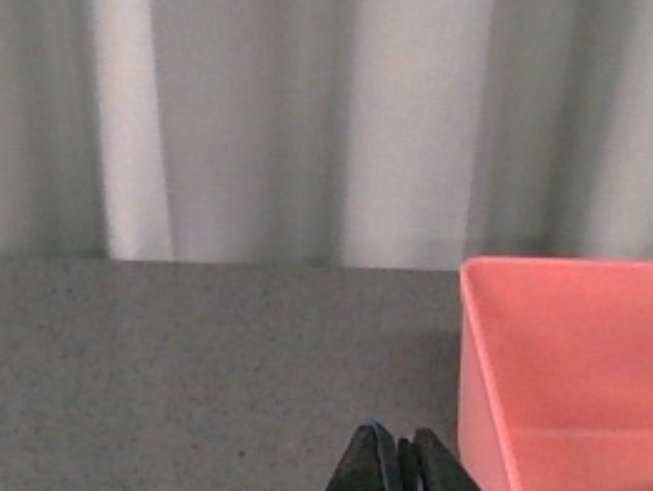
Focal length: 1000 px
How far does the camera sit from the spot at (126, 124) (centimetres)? 63.6
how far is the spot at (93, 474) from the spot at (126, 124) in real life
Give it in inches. 9.2
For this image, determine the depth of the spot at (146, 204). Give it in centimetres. 66.6
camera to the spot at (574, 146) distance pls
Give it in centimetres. 68.1
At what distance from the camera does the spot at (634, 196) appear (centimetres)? 66.7
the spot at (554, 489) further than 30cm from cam yes
